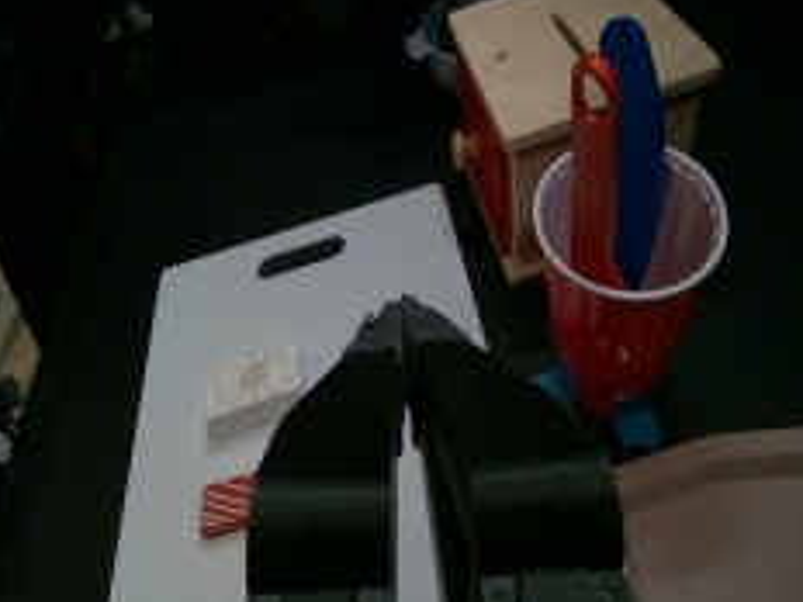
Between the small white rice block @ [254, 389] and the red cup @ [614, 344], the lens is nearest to the red cup.
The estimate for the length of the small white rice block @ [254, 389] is 7.5 centimetres.
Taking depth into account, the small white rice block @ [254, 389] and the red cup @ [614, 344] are 24.7 centimetres apart.
